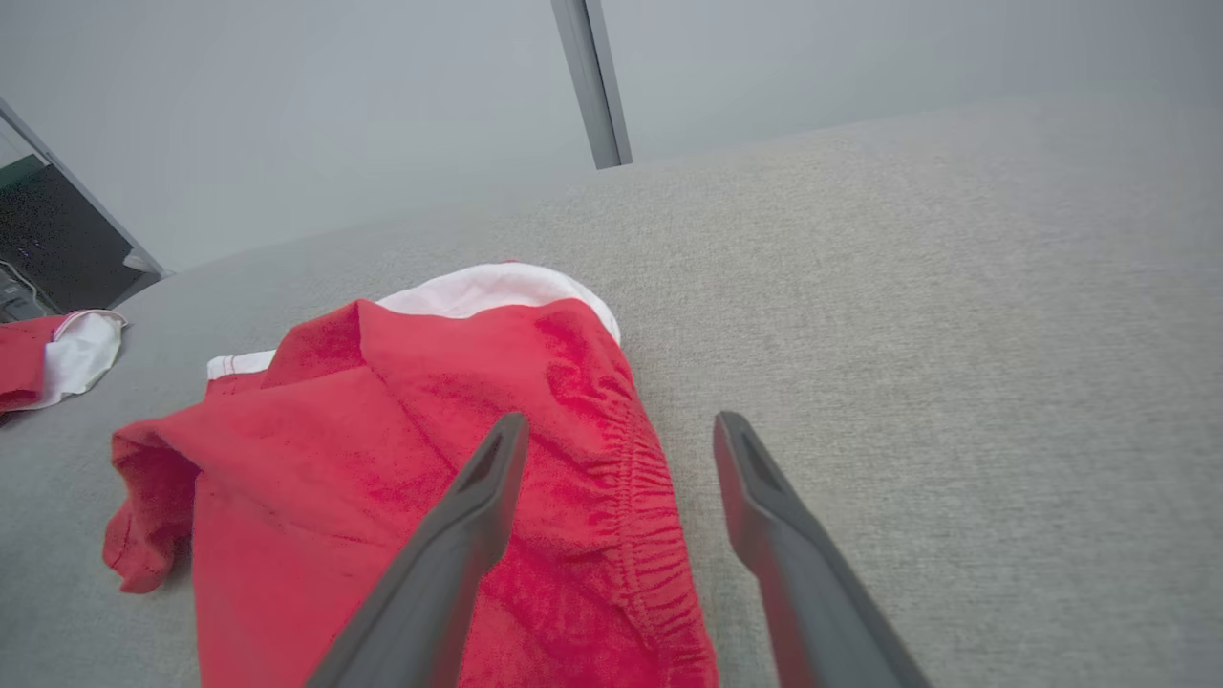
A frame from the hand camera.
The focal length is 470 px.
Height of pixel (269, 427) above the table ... 54 mm
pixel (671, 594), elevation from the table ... 21 mm
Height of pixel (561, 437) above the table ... 46 mm
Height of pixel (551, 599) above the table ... 18 mm
